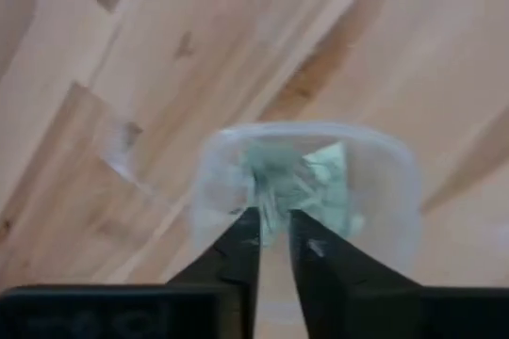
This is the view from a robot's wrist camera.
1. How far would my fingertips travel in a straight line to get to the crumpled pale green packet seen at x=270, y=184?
57 mm
